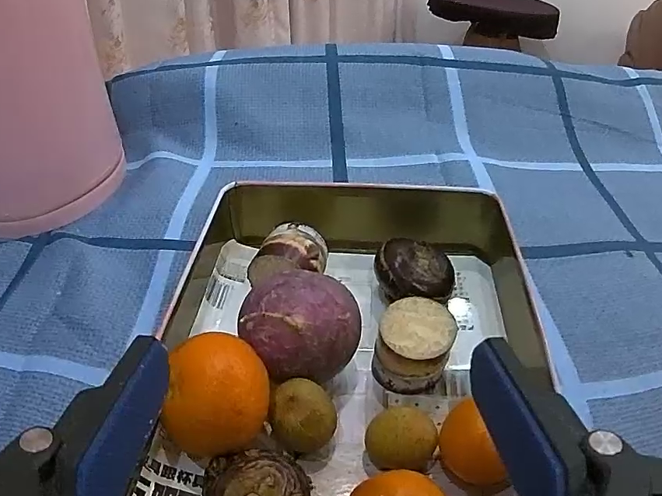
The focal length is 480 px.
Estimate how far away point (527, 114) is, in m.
0.385
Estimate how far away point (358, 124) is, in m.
0.385
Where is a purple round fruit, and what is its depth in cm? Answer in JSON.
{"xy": [300, 324], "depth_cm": 17.6}
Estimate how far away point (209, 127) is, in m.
0.392
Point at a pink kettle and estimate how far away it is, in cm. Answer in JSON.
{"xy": [16, 69], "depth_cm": 25.0}
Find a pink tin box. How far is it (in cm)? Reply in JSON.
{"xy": [523, 294], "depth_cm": 19.3}
